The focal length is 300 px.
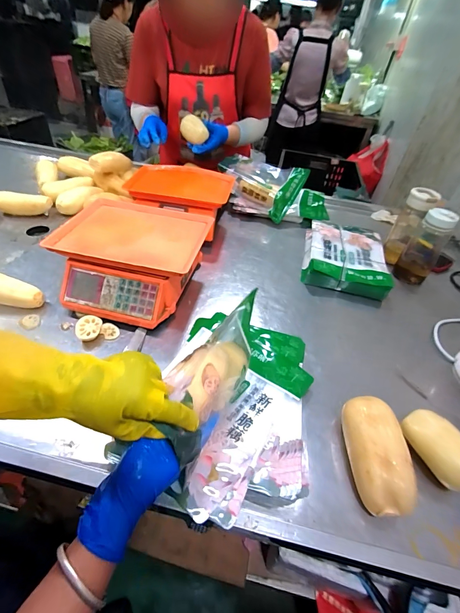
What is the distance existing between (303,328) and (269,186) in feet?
1.734

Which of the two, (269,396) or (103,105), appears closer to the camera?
(269,396)

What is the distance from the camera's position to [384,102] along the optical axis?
2.168m

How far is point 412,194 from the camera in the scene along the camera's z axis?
0.744m

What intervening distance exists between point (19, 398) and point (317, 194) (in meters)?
1.077

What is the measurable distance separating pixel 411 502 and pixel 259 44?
4.210ft

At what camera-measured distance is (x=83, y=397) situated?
10.95 inches

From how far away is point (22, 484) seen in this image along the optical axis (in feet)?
2.747

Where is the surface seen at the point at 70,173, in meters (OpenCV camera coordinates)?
(-0.543, -0.454, 1.029)

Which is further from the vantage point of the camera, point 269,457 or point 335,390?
point 335,390

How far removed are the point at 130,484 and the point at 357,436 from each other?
314mm

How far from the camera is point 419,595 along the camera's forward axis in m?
0.540

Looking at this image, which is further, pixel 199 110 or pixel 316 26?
pixel 316 26

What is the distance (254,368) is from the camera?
0.548m

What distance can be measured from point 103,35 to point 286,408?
99.95 inches

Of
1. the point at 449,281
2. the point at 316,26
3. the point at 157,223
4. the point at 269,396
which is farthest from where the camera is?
the point at 316,26

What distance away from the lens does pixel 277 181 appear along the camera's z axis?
97.6cm

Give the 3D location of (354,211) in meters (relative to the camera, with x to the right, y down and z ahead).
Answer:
(0.446, -0.340, 1.082)

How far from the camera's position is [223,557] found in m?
0.761

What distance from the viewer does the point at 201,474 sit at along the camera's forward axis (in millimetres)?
407

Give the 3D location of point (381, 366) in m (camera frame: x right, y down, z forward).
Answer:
(0.298, 0.118, 0.596)

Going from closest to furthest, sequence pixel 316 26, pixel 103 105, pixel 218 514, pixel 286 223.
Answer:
pixel 218 514 < pixel 286 223 < pixel 316 26 < pixel 103 105

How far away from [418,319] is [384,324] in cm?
8.6
